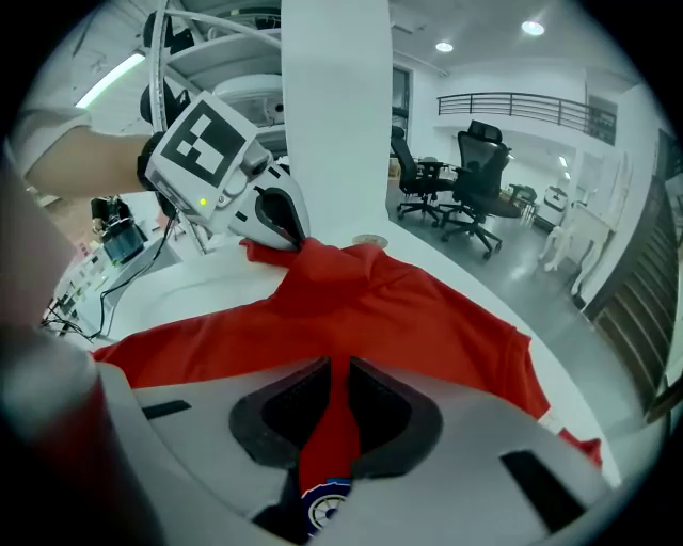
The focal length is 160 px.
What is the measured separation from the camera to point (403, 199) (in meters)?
2.310

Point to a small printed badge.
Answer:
[319,510]

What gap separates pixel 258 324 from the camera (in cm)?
13.2

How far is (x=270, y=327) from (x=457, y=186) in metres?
1.655

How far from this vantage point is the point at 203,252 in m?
0.541

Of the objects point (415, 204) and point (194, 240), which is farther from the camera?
point (415, 204)

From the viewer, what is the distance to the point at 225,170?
0.319 feet

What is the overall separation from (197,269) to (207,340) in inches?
6.95

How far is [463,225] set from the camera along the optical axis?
134.1 cm

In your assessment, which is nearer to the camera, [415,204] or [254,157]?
[254,157]

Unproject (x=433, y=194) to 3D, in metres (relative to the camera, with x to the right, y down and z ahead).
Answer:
(1.054, -0.965, 1.562)

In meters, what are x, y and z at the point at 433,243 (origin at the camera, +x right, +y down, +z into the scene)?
(0.811, -0.312, 1.280)

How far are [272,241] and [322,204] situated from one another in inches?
10.48

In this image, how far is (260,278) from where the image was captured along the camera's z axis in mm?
195

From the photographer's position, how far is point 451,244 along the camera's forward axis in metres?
1.258

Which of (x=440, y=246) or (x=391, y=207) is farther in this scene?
(x=391, y=207)

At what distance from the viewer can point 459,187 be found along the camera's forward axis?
106.6cm

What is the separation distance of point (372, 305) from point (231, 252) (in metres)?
0.259
